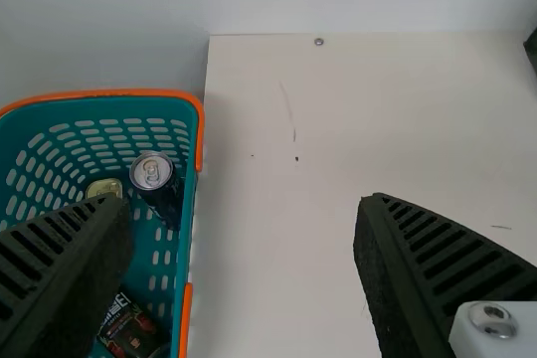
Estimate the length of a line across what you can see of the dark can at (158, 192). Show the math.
Actual size ≈ 5.2 cm
Edge pixels: (146, 201), (179, 178)
Apparent size = √((179 - 146)² + (201 - 178)²) = 40 px
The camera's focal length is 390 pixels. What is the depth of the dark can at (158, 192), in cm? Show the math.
Depth = focal length · actual size / apparent size = 390 · 5.2 / 40 = 50.7 cm
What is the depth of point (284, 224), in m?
0.465
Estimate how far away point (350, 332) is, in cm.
40.7
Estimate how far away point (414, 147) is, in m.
0.507
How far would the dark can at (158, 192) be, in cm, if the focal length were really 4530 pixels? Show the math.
Depth = focal length · actual size / apparent size = 4530 · 5.2 / 40 = 588.9 cm
